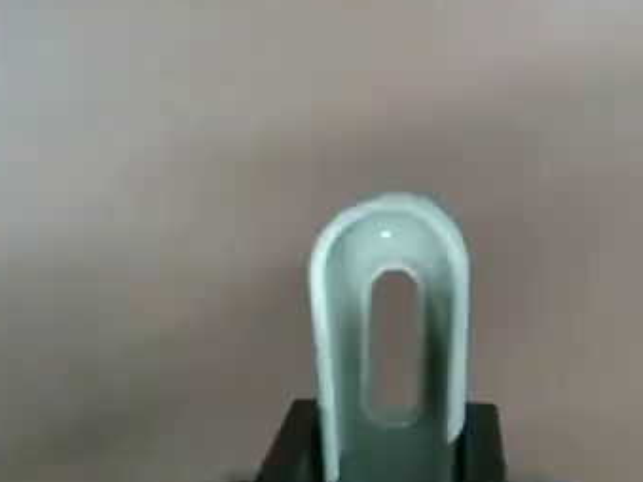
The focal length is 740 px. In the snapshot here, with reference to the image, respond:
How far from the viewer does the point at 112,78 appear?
37.4 cm

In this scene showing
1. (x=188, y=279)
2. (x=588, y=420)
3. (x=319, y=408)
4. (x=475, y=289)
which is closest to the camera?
(x=319, y=408)

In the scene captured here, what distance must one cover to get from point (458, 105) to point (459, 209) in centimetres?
6.0

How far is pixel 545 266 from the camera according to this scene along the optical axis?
43.9cm

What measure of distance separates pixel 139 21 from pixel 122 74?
27 mm

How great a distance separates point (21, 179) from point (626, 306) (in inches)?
14.00

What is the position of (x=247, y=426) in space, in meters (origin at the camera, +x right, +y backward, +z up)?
(-0.039, -0.415, -0.100)

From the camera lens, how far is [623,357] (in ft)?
1.513

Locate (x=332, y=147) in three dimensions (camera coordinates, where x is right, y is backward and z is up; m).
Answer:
(0.007, -0.401, 0.051)

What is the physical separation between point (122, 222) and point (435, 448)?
0.888ft

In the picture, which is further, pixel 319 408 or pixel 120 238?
pixel 120 238

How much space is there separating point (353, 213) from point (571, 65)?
33.2 cm

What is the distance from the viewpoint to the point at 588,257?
0.445 meters

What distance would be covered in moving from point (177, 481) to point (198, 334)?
0.261 feet

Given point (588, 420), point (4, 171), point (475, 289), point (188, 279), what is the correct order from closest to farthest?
point (4, 171), point (188, 279), point (475, 289), point (588, 420)

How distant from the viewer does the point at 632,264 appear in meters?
0.452

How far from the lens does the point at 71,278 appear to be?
385mm

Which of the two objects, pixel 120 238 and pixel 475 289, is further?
pixel 475 289

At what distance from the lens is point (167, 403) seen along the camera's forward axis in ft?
1.327

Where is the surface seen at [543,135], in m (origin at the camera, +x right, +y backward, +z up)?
(0.133, -0.425, 0.063)

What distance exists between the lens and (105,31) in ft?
1.212

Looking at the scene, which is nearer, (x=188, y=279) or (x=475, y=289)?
(x=188, y=279)

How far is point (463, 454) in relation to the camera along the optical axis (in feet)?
0.418
